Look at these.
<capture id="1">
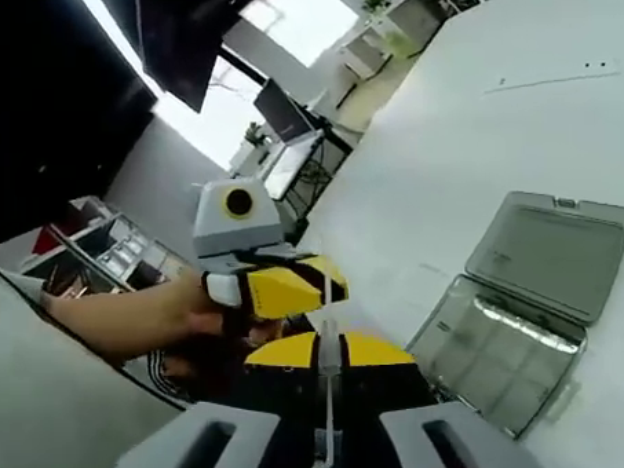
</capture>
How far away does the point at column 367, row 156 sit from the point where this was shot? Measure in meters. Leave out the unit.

0.78

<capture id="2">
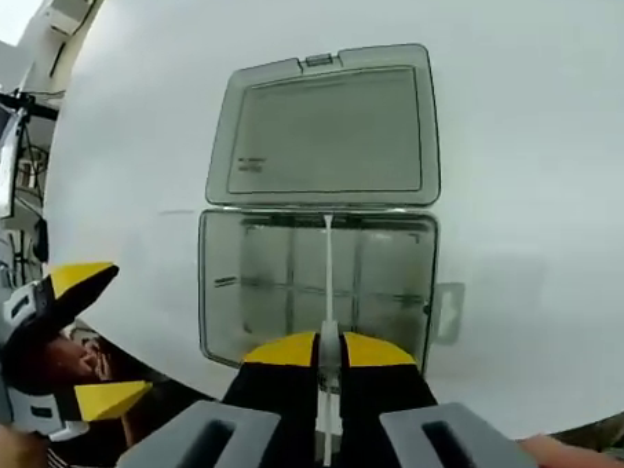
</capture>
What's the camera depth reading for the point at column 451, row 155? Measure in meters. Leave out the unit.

0.18

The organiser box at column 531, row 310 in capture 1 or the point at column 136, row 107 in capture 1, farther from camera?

point at column 136, row 107 in capture 1

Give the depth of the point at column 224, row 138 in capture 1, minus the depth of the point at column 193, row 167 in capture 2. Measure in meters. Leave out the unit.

3.60

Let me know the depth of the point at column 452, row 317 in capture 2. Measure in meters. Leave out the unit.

0.15

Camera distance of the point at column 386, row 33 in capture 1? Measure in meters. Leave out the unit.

3.20

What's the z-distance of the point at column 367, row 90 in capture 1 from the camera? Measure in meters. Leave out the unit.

3.88

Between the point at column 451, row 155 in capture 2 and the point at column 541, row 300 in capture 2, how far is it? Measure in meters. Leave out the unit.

0.13

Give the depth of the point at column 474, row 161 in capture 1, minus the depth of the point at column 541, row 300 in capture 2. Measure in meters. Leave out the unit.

0.25

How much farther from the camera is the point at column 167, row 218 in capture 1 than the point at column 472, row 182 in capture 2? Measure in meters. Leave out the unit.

3.77

